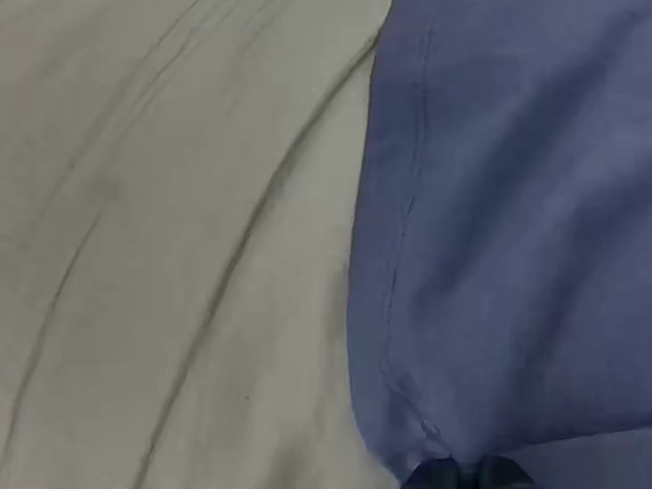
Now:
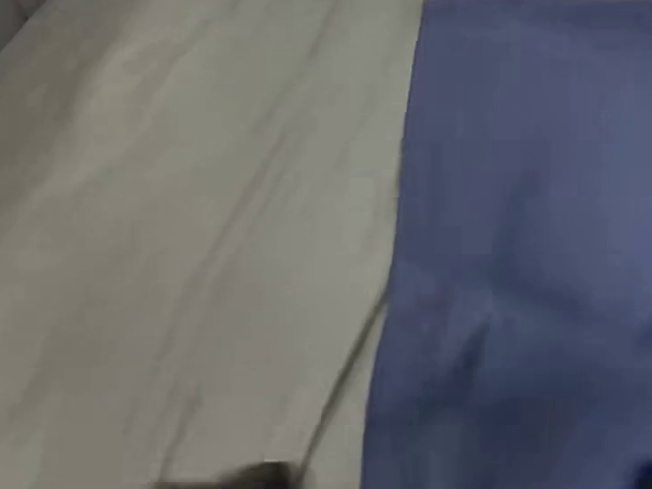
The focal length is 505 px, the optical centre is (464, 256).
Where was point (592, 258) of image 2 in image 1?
[593, 55]
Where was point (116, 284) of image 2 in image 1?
[50, 85]
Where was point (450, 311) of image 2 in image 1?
[427, 89]
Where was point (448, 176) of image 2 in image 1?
out of view
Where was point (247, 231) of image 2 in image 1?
[202, 20]
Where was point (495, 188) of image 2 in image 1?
out of view
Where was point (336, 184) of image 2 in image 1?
out of view
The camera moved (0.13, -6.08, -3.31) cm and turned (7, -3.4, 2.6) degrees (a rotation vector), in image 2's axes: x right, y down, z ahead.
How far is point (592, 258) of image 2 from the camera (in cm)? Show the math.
Match in image 1: (593, 55)
Lens distortion: too large to triangulate
Depth by eye ≈ 22.7 cm
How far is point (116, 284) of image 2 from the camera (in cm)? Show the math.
Match in image 1: (50, 85)
Lens distortion: too large to triangulate
Depth by eye ≈ 21.9 cm
